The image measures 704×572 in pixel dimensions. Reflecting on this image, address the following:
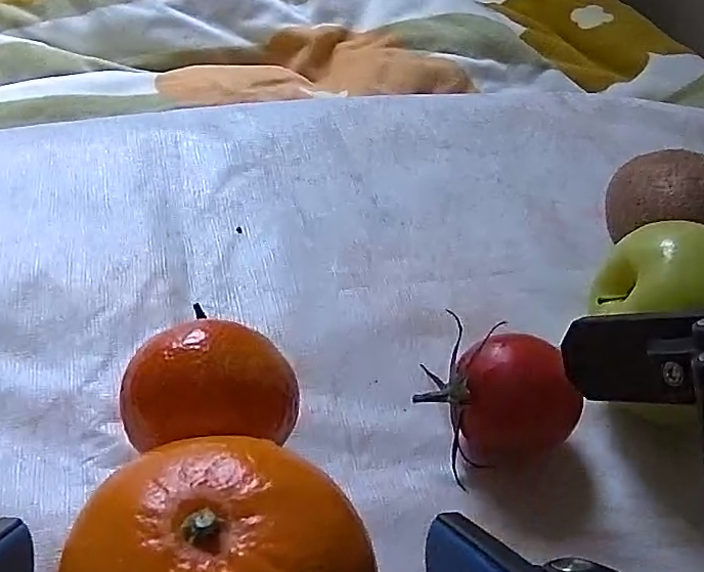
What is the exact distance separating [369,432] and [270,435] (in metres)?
0.035

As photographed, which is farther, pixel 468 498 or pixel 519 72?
pixel 519 72

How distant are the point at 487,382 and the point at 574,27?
0.741m

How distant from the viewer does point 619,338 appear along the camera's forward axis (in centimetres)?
14.8

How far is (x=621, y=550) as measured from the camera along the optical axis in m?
0.172

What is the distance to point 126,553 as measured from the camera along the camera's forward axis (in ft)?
0.365

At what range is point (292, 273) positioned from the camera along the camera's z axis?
22.9cm

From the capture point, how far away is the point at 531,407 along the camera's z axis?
0.177 meters

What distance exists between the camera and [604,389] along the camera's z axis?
152 mm

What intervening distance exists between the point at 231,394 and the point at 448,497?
60mm

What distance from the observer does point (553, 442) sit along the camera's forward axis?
0.183 m

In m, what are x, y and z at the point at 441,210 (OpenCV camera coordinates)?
(0.031, -0.026, 0.261)

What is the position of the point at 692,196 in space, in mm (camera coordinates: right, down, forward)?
(108, -30, 224)

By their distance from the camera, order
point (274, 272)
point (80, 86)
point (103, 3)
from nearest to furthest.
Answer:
1. point (274, 272)
2. point (80, 86)
3. point (103, 3)

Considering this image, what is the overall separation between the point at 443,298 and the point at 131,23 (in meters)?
0.591

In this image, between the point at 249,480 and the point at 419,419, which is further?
the point at 419,419

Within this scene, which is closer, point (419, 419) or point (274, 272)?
point (419, 419)

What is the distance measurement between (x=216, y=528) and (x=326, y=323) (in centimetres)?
10.5

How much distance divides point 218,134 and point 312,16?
512 mm

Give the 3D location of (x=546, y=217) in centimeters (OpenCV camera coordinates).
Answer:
(7.0, -2.5, 26.8)

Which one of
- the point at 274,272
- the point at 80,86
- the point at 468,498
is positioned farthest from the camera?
the point at 80,86

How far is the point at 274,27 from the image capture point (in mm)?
722

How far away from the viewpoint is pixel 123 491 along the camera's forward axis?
0.118m
